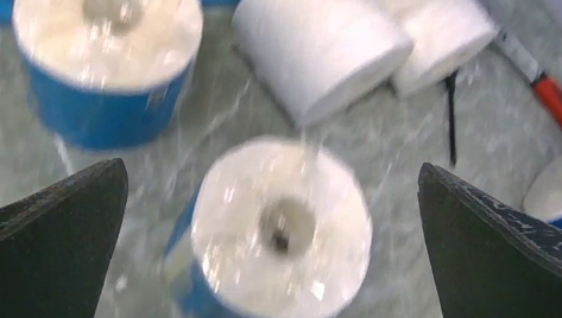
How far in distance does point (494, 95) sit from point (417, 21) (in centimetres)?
17.6

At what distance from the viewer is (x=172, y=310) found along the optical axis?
0.358 m

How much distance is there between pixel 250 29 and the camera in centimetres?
39.3

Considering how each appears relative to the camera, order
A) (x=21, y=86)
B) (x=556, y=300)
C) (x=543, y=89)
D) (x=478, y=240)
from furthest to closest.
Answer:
1. (x=543, y=89)
2. (x=21, y=86)
3. (x=478, y=240)
4. (x=556, y=300)

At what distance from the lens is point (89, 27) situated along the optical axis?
297 millimetres

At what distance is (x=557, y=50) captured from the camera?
0.612 meters

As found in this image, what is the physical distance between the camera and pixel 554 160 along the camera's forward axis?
50.6 cm

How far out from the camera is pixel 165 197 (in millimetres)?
383

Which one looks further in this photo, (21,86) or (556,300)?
(21,86)

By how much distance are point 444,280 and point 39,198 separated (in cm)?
9.5

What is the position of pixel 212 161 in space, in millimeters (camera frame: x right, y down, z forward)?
(-54, 1, 406)

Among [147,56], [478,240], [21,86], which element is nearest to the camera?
[478,240]

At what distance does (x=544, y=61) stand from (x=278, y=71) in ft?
1.250

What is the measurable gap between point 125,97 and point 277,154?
0.316ft

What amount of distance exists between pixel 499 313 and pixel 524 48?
1.895 ft

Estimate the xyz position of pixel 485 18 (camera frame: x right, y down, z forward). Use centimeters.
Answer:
(17.7, -12.2, 43.1)

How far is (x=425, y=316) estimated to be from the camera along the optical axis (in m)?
0.422

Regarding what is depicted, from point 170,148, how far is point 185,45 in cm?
10.7

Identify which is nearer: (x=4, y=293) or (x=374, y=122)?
(x=4, y=293)

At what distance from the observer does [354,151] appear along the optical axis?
455 millimetres

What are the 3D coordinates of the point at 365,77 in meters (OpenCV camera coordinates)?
(0.066, -0.064, 0.398)

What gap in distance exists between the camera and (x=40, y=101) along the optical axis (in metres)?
0.332

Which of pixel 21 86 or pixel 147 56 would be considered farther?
pixel 21 86
